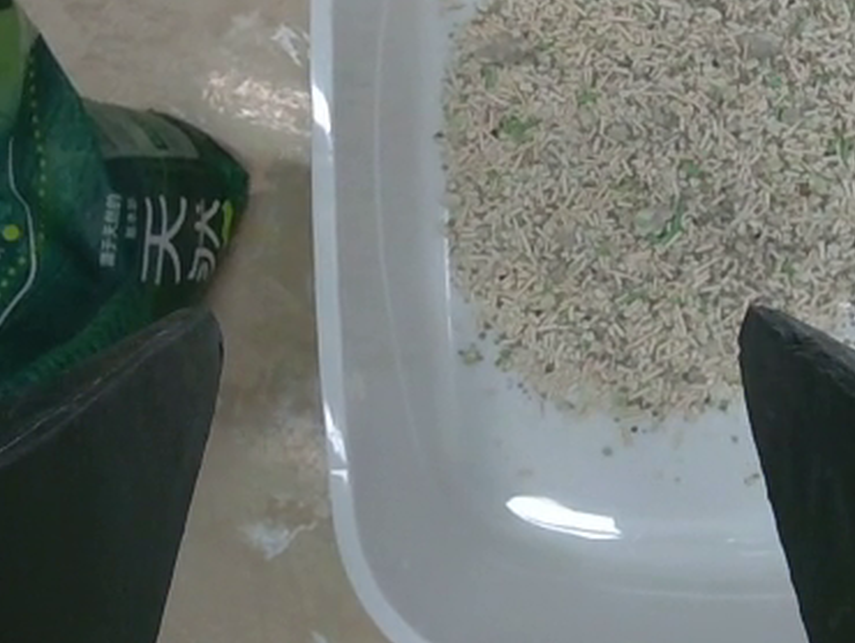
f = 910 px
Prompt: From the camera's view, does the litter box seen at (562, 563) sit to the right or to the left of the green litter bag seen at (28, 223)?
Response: right

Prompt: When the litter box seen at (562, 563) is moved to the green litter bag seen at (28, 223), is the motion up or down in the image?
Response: up

